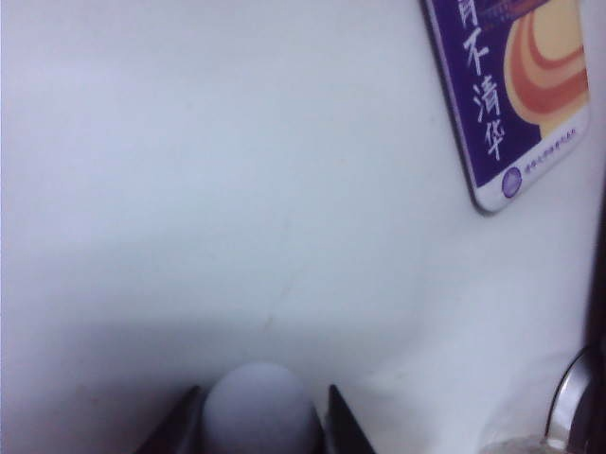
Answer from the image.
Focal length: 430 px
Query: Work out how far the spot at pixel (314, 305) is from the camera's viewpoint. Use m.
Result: Looks like 0.117 meters.
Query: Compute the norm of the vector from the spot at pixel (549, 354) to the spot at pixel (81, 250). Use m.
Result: Approximately 0.184 meters.
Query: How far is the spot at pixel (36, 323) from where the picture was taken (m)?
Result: The depth is 0.084 meters.
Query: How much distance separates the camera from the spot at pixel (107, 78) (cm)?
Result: Approximately 8.3 centimeters.
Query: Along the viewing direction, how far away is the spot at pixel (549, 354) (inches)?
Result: 7.3 inches, roughly.
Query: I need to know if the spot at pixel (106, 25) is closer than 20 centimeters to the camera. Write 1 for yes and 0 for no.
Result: 1
